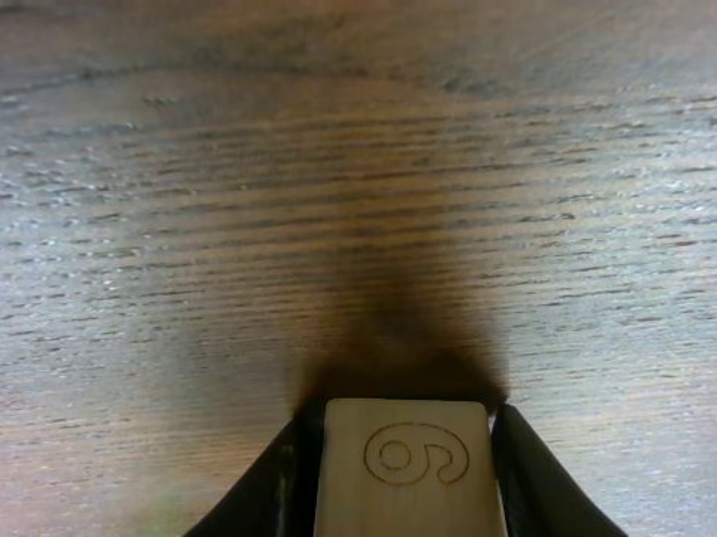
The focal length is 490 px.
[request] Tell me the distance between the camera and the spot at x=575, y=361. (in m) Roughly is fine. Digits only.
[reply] 0.08
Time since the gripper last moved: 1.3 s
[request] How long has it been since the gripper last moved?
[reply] It has been 1.3 s since the gripper last moved.
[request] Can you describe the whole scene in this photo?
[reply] A pale block with a curled, digit-like outline marked on it sits at the bottom edge, between two dark gripper fingers. Behind it is a brown wood-grain surface with a shadow near the block and a paler sheen towards the sides.
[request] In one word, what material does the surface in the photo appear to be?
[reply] Wood
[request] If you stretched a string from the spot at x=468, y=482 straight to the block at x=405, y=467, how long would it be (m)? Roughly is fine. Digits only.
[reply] 0.01
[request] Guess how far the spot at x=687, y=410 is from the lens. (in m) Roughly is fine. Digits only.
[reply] 0.10
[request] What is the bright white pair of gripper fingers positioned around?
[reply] The fingers are black, around a pale block.
